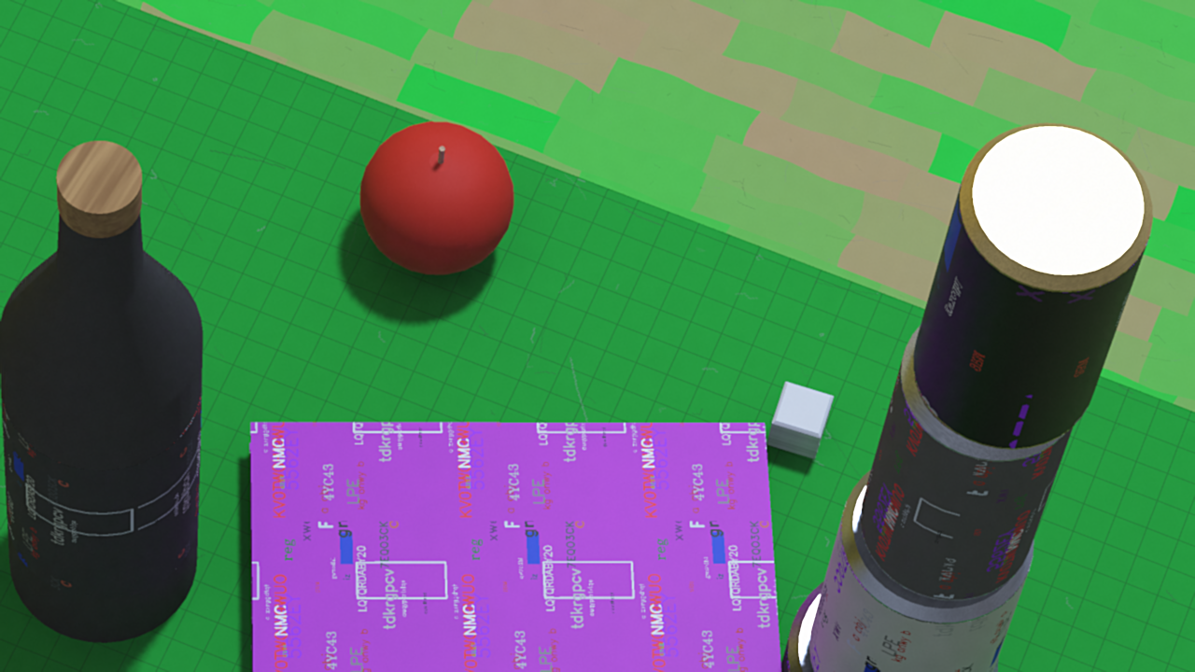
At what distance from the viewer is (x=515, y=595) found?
1.987 m

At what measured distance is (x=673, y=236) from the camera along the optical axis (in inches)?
82.55

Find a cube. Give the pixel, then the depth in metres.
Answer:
(800, 420), 2.034 metres

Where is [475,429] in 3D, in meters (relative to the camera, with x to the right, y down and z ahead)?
(-0.050, 0.038, 2.022)

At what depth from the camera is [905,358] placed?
177.3cm

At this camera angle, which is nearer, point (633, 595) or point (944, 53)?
point (633, 595)

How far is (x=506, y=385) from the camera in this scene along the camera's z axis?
2055 mm

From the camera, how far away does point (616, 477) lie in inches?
79.41

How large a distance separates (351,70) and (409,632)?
1089mm

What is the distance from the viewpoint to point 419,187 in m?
2.032

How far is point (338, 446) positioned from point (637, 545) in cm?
12.9

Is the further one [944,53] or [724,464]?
[944,53]

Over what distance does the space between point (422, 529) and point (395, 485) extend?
0.074 ft

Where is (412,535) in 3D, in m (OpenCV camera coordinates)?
(-0.075, 0.081, 1.996)

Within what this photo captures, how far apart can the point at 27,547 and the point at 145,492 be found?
8.1cm

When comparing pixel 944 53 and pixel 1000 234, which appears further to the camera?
pixel 944 53

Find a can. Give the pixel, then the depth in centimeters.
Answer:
(1031, 285), 165.1 centimeters

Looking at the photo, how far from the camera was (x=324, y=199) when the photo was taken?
6.862 ft

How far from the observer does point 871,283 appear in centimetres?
298.1
